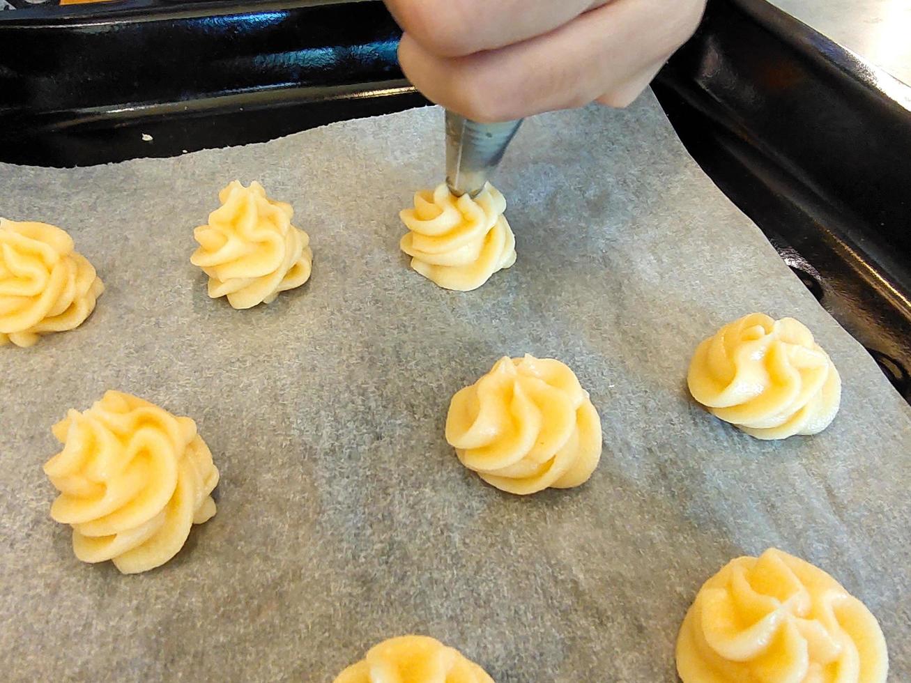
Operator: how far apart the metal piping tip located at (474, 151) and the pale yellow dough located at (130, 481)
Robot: 5.1 in
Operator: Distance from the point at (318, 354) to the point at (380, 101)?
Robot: 4.8 in
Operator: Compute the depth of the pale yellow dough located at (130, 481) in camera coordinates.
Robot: 10.1 in
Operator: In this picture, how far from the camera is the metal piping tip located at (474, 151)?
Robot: 11.4 in
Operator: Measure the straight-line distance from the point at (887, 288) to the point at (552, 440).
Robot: 4.9 in
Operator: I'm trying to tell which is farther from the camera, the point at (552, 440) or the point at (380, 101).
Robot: the point at (380, 101)
